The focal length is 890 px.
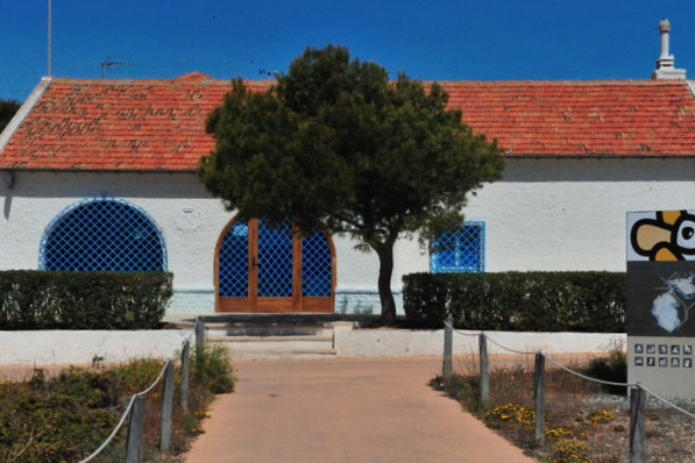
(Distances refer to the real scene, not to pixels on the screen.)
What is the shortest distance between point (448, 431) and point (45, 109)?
1456 cm

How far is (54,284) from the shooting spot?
15.0 meters

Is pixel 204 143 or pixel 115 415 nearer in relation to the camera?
pixel 115 415

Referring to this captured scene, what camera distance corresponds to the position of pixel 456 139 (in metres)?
14.8

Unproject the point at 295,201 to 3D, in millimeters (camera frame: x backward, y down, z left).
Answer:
(-14481, -481, 848)

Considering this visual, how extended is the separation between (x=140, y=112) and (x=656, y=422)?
1453 centimetres

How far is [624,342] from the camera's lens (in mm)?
15058

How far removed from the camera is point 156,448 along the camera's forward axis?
8.34 metres

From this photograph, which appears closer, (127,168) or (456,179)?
(456,179)

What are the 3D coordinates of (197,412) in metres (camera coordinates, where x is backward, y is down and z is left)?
(-9.94, 2.02, 1.67)

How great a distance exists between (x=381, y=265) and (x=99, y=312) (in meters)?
5.01

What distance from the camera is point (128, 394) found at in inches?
387

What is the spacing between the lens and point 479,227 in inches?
757

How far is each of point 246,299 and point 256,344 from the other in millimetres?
4206

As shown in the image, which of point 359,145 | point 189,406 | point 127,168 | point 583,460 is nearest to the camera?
point 583,460

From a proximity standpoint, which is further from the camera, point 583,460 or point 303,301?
point 303,301

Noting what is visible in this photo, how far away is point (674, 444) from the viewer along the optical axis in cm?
844

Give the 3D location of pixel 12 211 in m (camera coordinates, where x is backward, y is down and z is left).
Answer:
(-18.91, -0.43, 7.05)

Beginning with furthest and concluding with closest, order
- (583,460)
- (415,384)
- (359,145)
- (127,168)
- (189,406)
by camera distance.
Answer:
(127,168) > (359,145) > (415,384) > (189,406) > (583,460)

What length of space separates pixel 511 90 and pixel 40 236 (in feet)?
36.9

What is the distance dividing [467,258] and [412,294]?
141 inches

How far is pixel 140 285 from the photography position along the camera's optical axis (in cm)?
1510

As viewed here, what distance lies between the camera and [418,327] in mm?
15813
